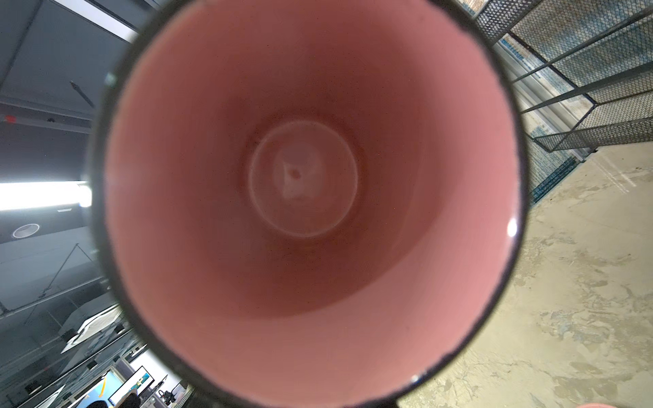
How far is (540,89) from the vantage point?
53.7 centimetres

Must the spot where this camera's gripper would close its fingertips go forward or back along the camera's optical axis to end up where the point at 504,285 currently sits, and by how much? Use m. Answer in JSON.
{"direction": "back", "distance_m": 0.044}

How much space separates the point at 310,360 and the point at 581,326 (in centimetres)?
44.6

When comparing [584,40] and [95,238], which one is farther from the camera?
[584,40]

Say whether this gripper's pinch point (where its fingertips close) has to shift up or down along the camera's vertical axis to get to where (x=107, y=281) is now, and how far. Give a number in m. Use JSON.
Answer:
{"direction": "up", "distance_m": 0.035}

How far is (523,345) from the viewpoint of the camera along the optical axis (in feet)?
1.135

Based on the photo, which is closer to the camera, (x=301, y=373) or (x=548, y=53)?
(x=301, y=373)

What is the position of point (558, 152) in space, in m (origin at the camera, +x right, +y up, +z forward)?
(0.608, 0.117, 0.589)

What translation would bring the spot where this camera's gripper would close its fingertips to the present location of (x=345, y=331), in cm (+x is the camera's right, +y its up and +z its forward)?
(0.8, 1.5, -2.9)

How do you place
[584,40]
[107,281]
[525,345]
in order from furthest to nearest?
1. [584,40]
2. [525,345]
3. [107,281]

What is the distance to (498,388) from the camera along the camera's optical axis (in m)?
0.332

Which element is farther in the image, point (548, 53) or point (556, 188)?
point (556, 188)

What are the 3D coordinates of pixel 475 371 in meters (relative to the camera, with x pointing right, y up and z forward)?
(0.249, -0.261, 0.374)

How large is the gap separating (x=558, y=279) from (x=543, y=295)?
35mm

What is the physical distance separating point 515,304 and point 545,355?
97 millimetres

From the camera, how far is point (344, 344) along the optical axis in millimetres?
62

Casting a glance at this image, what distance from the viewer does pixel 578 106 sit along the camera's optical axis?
1.647ft

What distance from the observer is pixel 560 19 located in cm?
42.5

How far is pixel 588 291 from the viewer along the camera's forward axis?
330 mm

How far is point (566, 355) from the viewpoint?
0.976 ft

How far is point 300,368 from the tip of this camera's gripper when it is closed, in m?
0.040

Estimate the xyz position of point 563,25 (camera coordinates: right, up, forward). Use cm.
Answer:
(44.9, 30.7, 42.8)

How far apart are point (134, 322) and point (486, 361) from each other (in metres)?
0.498

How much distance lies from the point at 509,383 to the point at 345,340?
42.2 cm

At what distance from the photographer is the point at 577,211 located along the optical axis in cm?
44.0

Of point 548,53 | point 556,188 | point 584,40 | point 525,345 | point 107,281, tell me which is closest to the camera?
point 107,281

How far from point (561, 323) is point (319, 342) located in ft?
1.481
